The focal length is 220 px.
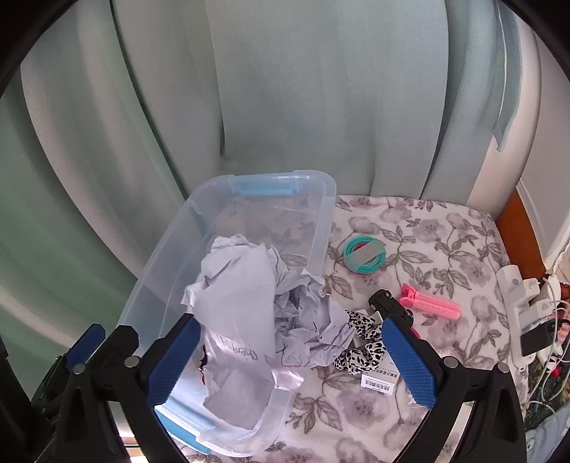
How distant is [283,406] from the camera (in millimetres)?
119

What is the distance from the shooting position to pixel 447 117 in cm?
22.5

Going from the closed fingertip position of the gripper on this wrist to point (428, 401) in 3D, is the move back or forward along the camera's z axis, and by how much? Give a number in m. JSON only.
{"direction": "back", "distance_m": 0.076}

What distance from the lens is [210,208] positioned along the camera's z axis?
0.32 meters

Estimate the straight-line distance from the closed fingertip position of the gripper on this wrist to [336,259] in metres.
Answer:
0.25

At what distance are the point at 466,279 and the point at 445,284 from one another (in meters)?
0.05

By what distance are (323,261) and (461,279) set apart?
0.940ft

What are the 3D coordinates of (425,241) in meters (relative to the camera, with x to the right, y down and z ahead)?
(0.249, -0.017, 0.346)

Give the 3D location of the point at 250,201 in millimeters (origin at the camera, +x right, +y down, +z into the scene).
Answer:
(-59, -74, 317)

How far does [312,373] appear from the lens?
26.6cm

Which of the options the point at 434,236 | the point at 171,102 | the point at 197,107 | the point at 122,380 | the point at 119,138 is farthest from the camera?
the point at 434,236

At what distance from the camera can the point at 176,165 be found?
0.34m

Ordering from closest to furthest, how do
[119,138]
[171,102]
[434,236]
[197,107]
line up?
[119,138] → [171,102] → [197,107] → [434,236]

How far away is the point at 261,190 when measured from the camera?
0.30 m

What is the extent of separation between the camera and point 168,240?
0.25 meters

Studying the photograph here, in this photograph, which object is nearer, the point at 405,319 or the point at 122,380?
the point at 122,380

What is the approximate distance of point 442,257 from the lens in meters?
0.32

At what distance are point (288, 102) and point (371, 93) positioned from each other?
0.12 m

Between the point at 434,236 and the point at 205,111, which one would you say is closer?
the point at 205,111

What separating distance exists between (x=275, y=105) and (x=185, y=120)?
0.503ft

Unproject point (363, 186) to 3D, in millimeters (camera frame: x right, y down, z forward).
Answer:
(149, -127, 407)

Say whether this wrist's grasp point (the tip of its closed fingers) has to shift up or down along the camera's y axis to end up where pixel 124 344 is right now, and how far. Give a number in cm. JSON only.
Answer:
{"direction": "down", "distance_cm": 1.9}

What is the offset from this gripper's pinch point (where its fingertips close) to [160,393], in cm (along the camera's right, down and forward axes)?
(-5.0, 1.8, -7.0)

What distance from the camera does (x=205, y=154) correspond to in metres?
0.35

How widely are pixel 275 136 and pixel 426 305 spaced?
1.161 ft

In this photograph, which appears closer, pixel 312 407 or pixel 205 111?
pixel 312 407

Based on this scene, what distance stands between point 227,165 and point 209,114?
12.0 centimetres
